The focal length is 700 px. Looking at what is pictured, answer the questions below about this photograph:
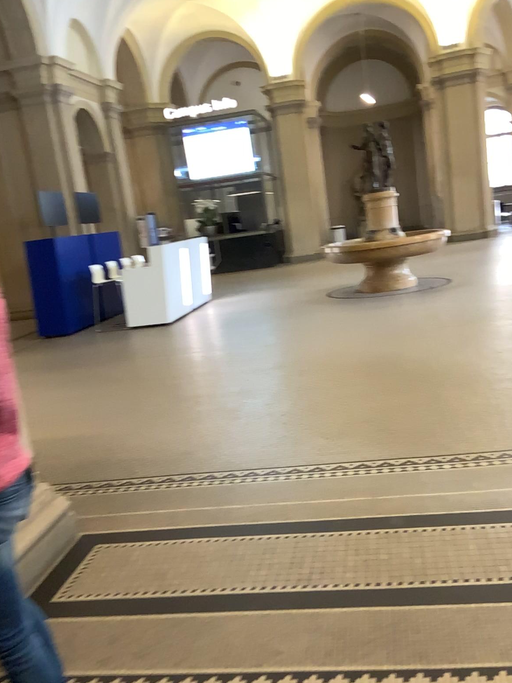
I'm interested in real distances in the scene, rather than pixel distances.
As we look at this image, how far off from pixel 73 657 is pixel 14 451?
1.06m

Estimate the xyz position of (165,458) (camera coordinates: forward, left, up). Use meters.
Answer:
(4.34, 0.57, -0.73)

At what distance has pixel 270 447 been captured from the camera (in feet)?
14.0

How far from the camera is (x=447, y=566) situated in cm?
262

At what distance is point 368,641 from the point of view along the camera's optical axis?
2.20 metres

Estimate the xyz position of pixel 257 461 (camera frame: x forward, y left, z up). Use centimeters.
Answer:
(410, -1, -71)

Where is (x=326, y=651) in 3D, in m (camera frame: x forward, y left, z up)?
(2.20, -0.22, -1.00)

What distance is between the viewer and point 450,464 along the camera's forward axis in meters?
3.62

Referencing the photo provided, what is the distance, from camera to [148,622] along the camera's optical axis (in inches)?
99.3

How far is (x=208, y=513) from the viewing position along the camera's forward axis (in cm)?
344

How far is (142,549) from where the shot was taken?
3.12 metres

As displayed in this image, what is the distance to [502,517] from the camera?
296 centimetres

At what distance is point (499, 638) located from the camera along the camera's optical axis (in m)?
2.11

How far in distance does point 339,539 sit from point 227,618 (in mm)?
695
